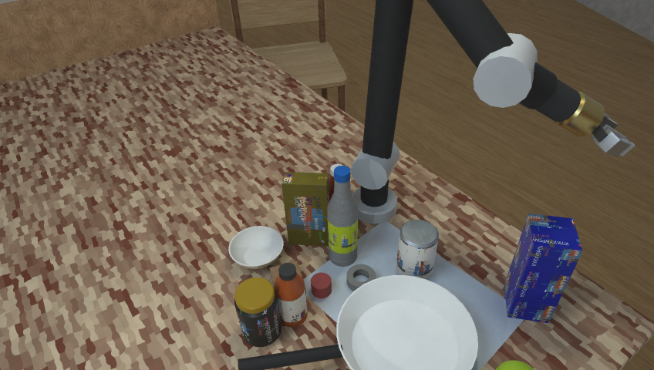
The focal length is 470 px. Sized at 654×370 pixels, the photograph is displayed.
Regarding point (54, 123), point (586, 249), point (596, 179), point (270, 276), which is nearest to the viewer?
point (270, 276)

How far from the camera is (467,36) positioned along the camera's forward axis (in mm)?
700

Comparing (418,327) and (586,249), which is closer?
(418,327)

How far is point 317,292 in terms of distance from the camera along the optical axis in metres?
0.905

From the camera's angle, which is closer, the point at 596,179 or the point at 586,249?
the point at 586,249

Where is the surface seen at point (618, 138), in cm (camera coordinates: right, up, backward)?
(44.2, 7.1, -71.1)

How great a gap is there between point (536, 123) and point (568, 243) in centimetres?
189.2

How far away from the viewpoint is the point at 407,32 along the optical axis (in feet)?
2.657

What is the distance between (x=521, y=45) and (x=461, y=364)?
1.698 ft

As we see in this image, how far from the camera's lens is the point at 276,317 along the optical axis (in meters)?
0.814

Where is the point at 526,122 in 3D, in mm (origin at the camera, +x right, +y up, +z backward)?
(1046, 326, -2459)

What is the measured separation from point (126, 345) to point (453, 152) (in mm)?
1792

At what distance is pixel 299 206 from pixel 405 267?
9.57 inches

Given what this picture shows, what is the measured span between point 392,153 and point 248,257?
0.378 metres

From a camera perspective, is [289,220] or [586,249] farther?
[586,249]

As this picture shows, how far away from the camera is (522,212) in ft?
6.378

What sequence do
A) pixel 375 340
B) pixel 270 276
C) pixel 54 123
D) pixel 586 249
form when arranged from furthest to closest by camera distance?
pixel 586 249 > pixel 54 123 > pixel 270 276 > pixel 375 340

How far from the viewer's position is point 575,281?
0.929m

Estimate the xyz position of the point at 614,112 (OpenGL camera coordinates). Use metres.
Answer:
(1.538, 0.386, -2.508)

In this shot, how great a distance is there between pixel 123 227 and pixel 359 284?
569mm

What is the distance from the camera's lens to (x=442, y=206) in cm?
110.9

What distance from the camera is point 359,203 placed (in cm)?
107.1

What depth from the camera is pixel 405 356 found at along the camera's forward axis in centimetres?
81.2
